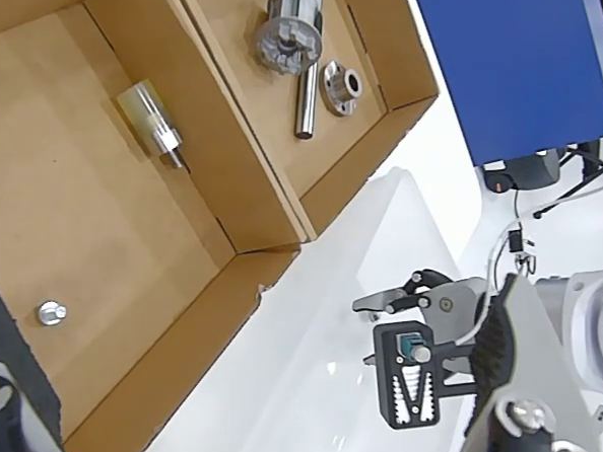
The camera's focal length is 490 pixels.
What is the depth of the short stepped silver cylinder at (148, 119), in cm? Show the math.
Real span ≈ 5.9 cm
Opposite edges: (130, 88), (177, 167)
Apparent span = sqrt((177 - 130)^2 + (167 - 88)^2) = 92 px
Depth = focal length * real span / apparent span = 490 * 5.9 / 92 = 31.4 cm
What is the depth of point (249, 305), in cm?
30.4
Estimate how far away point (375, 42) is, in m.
0.55
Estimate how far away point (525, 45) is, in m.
0.90
